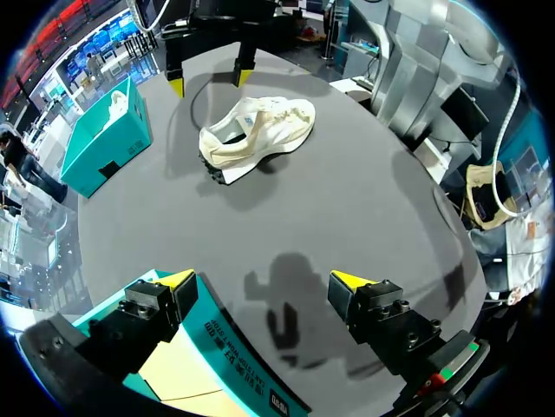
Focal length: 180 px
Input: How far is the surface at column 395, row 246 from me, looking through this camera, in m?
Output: 0.309 m
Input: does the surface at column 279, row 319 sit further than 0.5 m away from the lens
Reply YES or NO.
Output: NO
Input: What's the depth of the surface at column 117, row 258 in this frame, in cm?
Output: 30.4 cm
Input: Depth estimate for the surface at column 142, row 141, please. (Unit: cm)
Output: 39.6 cm
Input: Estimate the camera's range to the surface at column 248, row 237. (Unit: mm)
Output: 326 mm
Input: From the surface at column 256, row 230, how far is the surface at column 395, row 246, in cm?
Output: 28.6 cm
